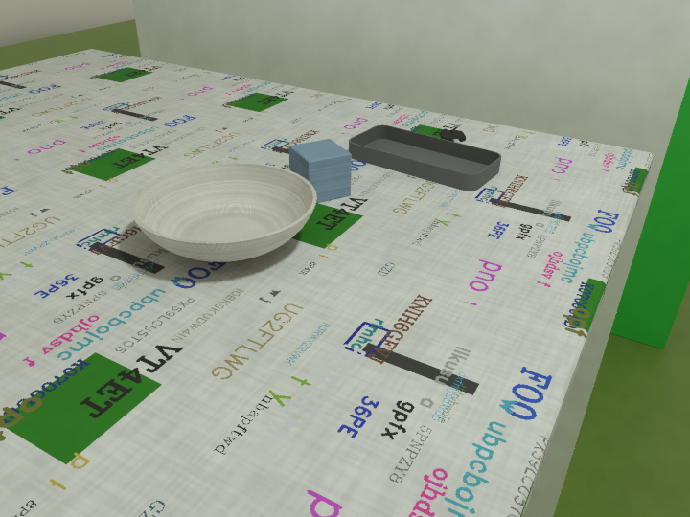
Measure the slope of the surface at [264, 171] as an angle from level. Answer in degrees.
68°.
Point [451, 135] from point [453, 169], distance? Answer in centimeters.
10 cm.
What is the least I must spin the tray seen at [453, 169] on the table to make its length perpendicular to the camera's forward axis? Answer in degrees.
35°.
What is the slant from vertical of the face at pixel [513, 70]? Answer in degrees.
0°.
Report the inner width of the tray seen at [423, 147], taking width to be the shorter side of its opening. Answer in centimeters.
7 cm.
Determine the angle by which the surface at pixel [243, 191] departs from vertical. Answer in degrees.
44°.
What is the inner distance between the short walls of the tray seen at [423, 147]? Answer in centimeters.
15 cm.
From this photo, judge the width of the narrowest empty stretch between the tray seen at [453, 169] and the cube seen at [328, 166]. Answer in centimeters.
6 cm.
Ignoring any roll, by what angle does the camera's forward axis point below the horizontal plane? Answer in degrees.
32°.
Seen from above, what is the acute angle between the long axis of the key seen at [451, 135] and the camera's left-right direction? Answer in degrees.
87°.
